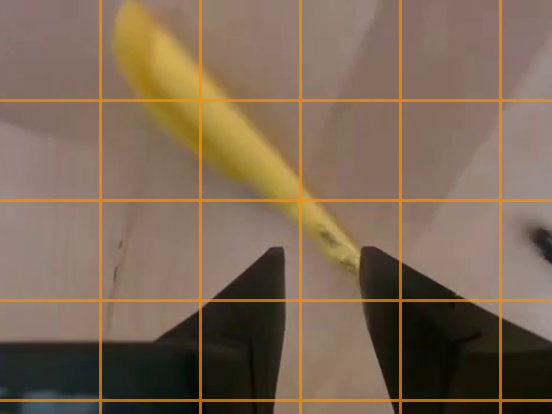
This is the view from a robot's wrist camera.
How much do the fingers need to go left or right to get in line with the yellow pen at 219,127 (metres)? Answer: left by 0.026
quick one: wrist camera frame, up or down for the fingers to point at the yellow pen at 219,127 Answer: up
